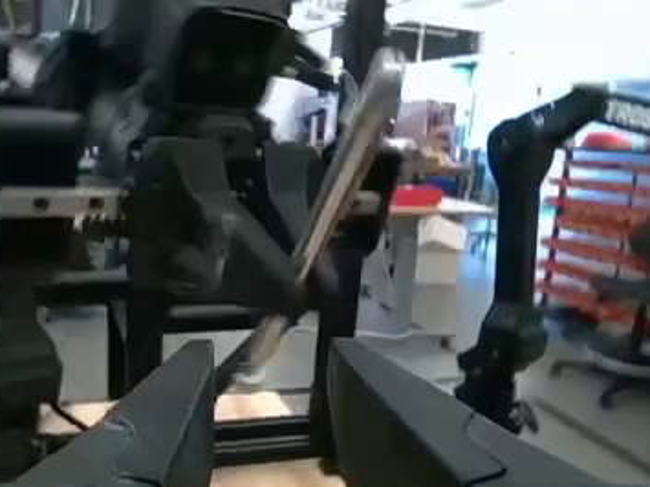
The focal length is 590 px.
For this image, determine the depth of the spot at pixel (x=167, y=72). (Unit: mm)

229 mm from the camera.

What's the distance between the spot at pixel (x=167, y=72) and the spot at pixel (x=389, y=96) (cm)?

~11.9 cm

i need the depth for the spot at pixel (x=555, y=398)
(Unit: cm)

Somewhere near 309.9 cm.

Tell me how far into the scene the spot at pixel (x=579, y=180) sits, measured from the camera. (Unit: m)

The spot at pixel (x=579, y=180) sits about 4.028 m away.

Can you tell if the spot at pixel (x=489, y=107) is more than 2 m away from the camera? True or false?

true

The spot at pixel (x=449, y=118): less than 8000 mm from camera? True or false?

true

